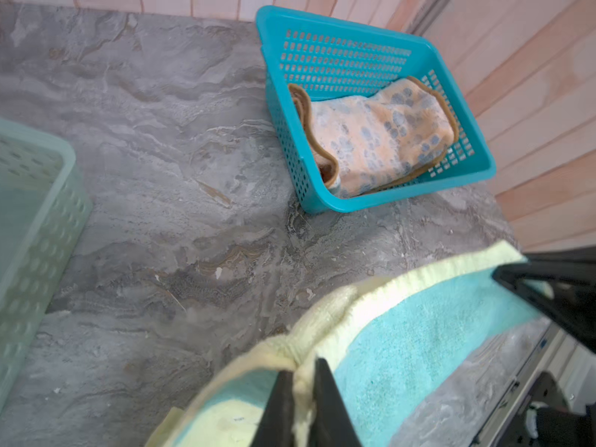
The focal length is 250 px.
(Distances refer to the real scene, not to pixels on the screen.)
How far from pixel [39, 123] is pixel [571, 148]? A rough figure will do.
861 millimetres.
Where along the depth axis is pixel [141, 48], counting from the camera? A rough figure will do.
353 millimetres.
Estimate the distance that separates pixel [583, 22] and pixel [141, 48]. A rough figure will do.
740 millimetres.
